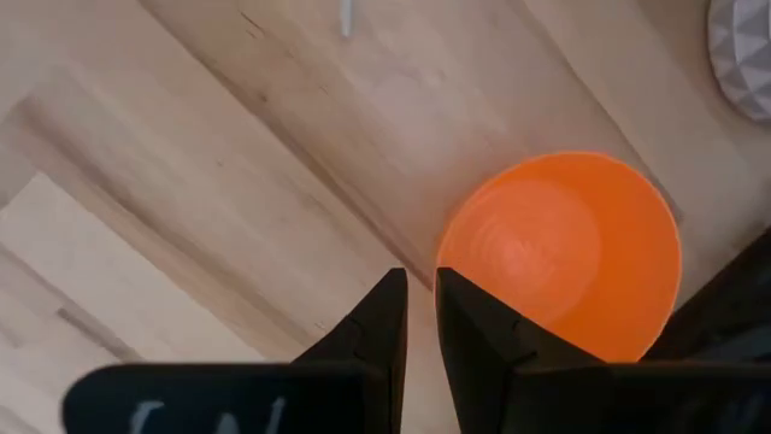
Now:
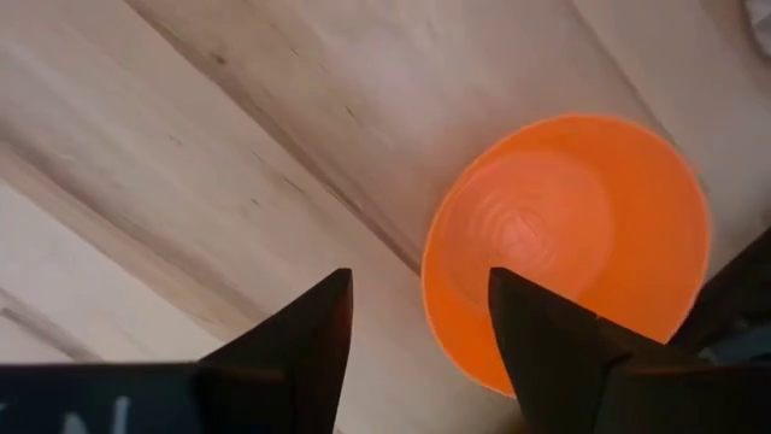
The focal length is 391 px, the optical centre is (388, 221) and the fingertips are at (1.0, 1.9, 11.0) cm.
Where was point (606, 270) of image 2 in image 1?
[594, 288]
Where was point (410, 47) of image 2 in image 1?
[423, 91]
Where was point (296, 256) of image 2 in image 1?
[319, 267]
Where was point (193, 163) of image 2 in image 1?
[234, 185]
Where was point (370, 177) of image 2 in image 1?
[386, 199]
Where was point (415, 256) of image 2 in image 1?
[424, 270]
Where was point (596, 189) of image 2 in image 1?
[586, 216]
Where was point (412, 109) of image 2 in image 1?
[424, 141]
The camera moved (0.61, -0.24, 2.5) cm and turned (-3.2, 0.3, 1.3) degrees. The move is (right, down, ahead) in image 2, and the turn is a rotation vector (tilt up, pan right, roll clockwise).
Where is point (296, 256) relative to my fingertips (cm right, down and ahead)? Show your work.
Match in image 1: (319, 267)
Lens distortion: small
Corrected for the turn = (319, 267) rotated by (3.2, -0.3, -1.3) degrees = (318, 247)
Disparity in x = 318 − 296 = 22 px
Pixels from centre = 318 − 388 = -70 px
Depth = (focal length × move right − pixels from centre × move ahead) ÷ disparity = (391 × 0.61 − (-70) × 2.5) ÷ 22 = (238.51 − (-175)) ÷ 22 = 413.51 ÷ 22 = 18.8 cm
Right of the camera = (x − centre x) × depth ÷ focal length = (296 − 388) × 18.8 ÷ 391 = -4.4 cm
Down from the camera = (y − centre y) × depth ÷ focal length = (256 − 221) × 18.8 ÷ 391 = 1.7 cm
From the fingertips = (right, down, depth) − fingertips = (-4.4, 1.7, 18.8) − (1.0, 1.9, 11.0) = (-5.4, -0.2, 7.8) cm
Between the fingers? no
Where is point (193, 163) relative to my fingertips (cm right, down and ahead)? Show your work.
Match in image 1: (234, 185)
Lens distortion: small
Corrected for the turn = (234, 185) rotated by (3.2, -0.3, -1.3) degrees = (230, 166)
Disparity in x = 230 − 193 = 37 px
Pixels from centre = 230 − 388 = -158 px
Depth = (focal length × move right − pixels from centre × move ahead) ÷ disparity = (391 × 0.61 − (-158) × 2.5) ÷ 37 = (238.51 − (-395)) ÷ 37 = 633.51 ÷ 37 = 17.1 cm
Right of the camera = (x − centre x) × depth ÷ focal length = (193 − 388) × 17.1 ÷ 391 = -8.5 cm
Down from the camera = (y − centre y) × depth ÷ focal length = (163 − 221) × 17.1 ÷ 391 = -2.5 cm
From the fingertips = (right, down, depth) − fingertips = (-8.5, -2.5, 17.1) − (1.0, 1.9, 11.0) = (-9.5, -4.4, 6.1) cm
Between the fingers? no
